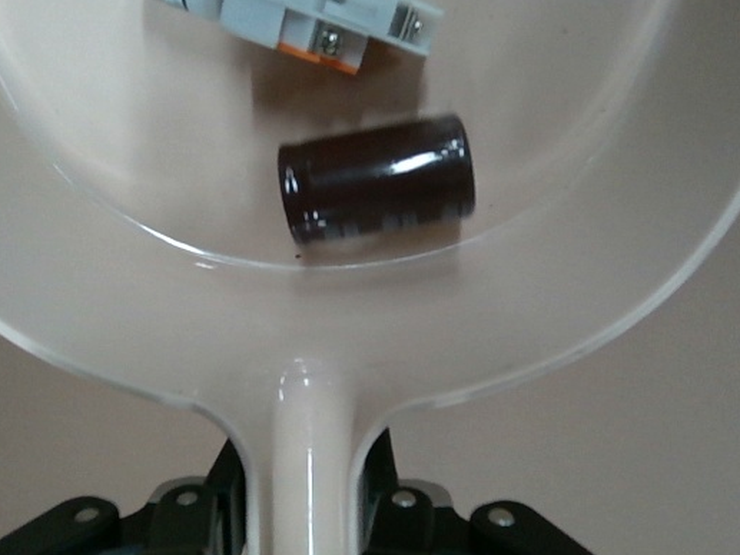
Estimate the camera's range to the spot at (536, 394). 39.1 centimeters
What's the length of the vector from the spot at (172, 382) to the spot at (17, 499)? 40.4 centimeters
So is the spot at (390, 40) further from the camera than 8.1 centimeters, would you say? yep
From this vantage point, how far off is the spot at (550, 329)? 15.1 centimeters
Give me the range from the camera to the spot at (367, 341). 16.4 centimeters
From where this photo was taken, how far away is the spot at (161, 192)? 18.1 centimeters
How far does the spot at (367, 341) sit from the spot at (390, 40)? 8.7 centimeters
What's the distance from my viewpoint to the spot at (17, 499)? 43.3 centimeters
